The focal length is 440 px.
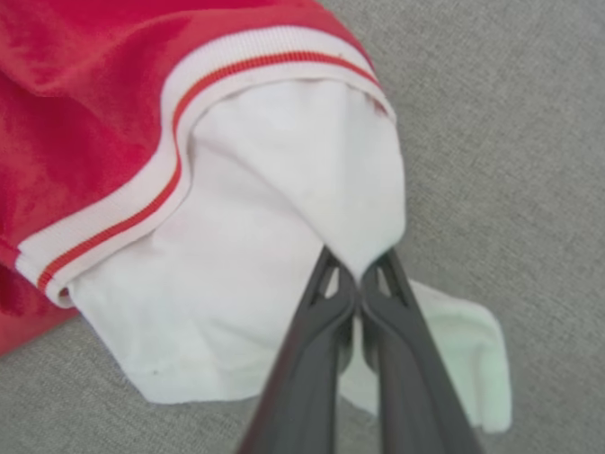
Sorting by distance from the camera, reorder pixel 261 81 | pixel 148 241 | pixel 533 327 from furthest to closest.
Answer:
1. pixel 533 327
2. pixel 148 241
3. pixel 261 81

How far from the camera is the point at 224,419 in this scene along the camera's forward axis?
0.170 m

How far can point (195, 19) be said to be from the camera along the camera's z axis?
129mm

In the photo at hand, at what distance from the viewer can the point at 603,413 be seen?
0.170 m

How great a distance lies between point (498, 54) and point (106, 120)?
159 millimetres

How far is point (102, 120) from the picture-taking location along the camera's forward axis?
15.1 centimetres

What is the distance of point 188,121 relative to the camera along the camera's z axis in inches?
4.75

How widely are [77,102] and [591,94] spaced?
0.208 m

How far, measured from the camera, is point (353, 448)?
16.7cm

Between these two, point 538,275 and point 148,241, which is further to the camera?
point 538,275

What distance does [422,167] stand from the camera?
0.175 meters

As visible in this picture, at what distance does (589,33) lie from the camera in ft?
0.611

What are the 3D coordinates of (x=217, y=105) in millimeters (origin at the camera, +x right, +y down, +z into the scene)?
(-22, -31, 115)

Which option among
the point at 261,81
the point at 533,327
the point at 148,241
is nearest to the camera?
the point at 261,81

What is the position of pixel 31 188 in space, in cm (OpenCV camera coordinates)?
(-8.9, -1.3, 15.2)

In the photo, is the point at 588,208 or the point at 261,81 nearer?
the point at 261,81

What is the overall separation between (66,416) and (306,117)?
14.7cm

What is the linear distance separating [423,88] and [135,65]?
11.0cm

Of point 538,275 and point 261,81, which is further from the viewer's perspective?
point 538,275

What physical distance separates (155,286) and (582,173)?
0.576 feet

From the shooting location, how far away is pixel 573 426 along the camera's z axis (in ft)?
0.556

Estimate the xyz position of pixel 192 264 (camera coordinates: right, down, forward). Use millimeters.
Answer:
(-33, 11, 140)

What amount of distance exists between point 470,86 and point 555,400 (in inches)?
5.35
